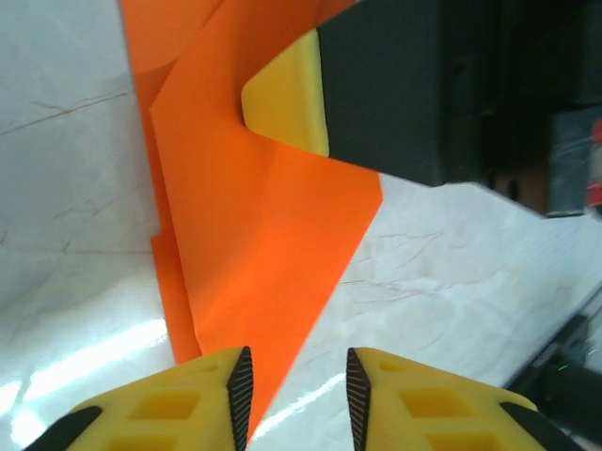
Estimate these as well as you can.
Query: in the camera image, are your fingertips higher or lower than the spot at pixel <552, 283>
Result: lower
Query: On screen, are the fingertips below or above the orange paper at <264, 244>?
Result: below
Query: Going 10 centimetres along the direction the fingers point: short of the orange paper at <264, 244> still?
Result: no
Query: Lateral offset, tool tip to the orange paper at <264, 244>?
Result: 1.3 centimetres left
